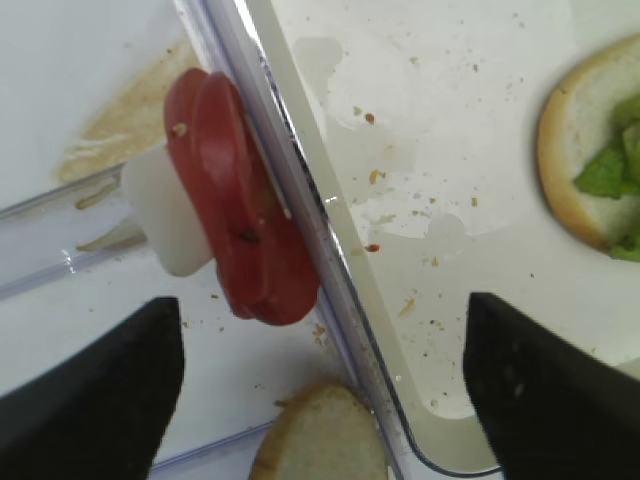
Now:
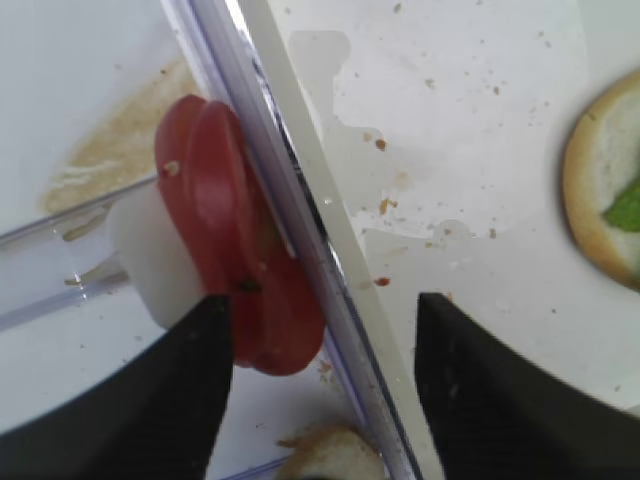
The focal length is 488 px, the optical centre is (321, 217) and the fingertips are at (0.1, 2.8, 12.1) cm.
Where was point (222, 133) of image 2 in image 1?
[224, 98]
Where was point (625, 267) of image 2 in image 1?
[596, 230]
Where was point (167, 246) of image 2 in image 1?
[174, 200]
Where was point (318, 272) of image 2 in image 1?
[313, 239]
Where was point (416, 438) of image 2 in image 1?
[405, 399]
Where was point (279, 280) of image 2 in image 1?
[276, 237]
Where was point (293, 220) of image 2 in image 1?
[289, 188]
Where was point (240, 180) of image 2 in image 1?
[241, 140]
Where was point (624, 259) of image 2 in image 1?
[595, 223]
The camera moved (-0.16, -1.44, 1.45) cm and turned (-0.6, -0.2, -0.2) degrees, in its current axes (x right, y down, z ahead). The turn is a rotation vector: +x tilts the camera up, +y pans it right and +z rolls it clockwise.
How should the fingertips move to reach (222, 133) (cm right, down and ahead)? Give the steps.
Same point in image 1: (224, 98)
Lens distortion: small
With the camera's turn undone = (224, 98) rotated by (0.6, 0.2, 0.2) degrees = (226, 92)
Shift in y = 92 − 133 = -41 px
Pixels from centre = 92 − 217 = -125 px
Depth = (focal length × move down − pixels from centre × move ahead) ÷ shift = (488 × (-1.44) − (-125) × 1.45) ÷ (-41) = (-702.72 − (-181.25)) ÷ (-41) = -521.47 ÷ (-41) = 12.7 cm
Right of the camera = (x − centre x) × depth ÷ focal length = (222 − 321) × 12.7 ÷ 488 = -2.6 cm
Down from the camera = (y − centre y) × depth ÷ focal length = (133 − 217) × 12.7 ÷ 488 = -2.2 cm
Offset = (right, down, depth) − fingertips = (-2.6, -2.2, 12.7) − (0.1, 2.8, 12.1) = (-2.7, -5.0, 0.6) cm
Is that point where the fingertips would close? no
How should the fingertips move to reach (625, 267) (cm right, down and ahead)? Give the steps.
Same point in image 1: (596, 230)
Lens distortion: small
With the camera's turn undone = (596, 230) rotated by (0.6, 0.2, 0.2) degrees = (598, 226)
Shift in y = 226 − 267 = -41 px
Pixels from centre = 226 − 217 = 9 px
Depth = (focal length × move down − pixels from centre × move ahead) ÷ shift = (488 × (-1.44) − 9 × 1.45) ÷ (-41) = (-702.72 − 13.05) ÷ (-41) = -715.77 ÷ (-41) = 17.5 cm
Right of the camera = (x − centre x) × depth ÷ focal length = (625 − 321) × 17.5 ÷ 488 = 10.9 cm
Down from the camera = (y − centre y) × depth ÷ focal length = (267 − 217) × 17.5 ÷ 488 = 1.8 cm
Offset = (right, down, depth) − fingertips = (10.9, 1.8, 17.5) − (0.1, 2.8, 12.1) = (10.8, -1.0, 5.4) cm
Is that point where the fingertips would close? no
